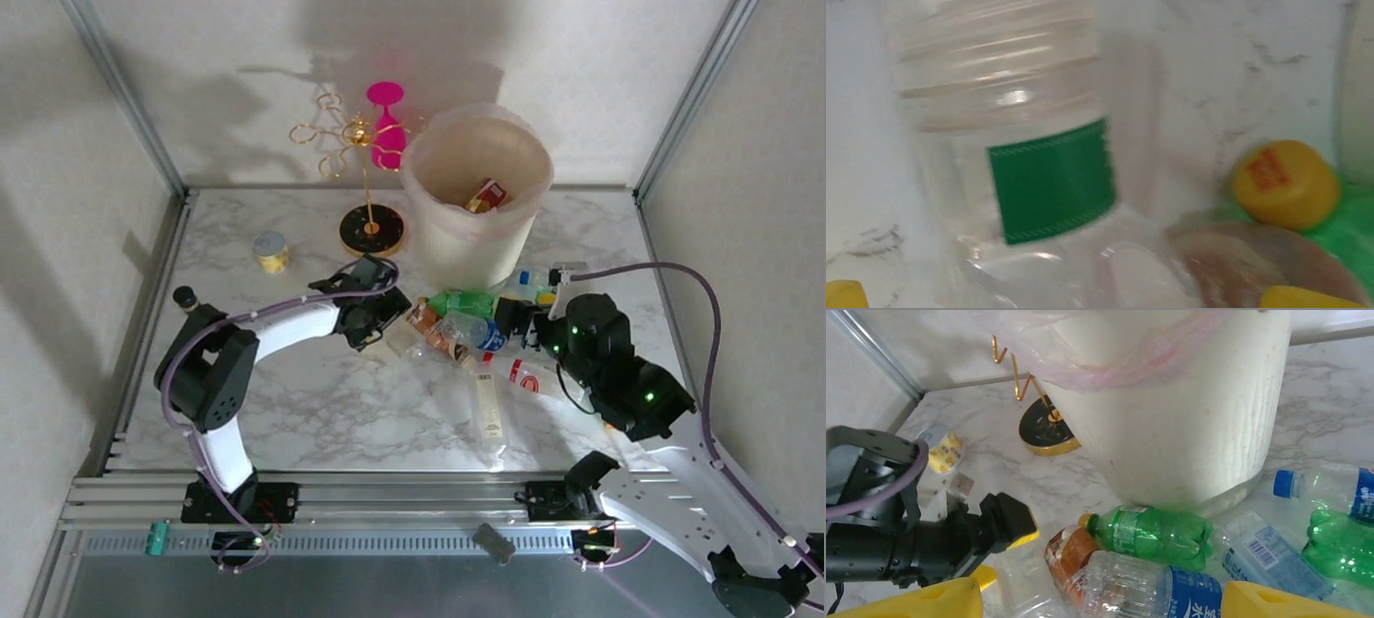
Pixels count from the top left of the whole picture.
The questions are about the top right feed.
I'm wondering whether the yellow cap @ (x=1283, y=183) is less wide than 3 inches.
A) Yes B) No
A
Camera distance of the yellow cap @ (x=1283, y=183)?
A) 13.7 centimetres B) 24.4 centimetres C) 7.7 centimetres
A
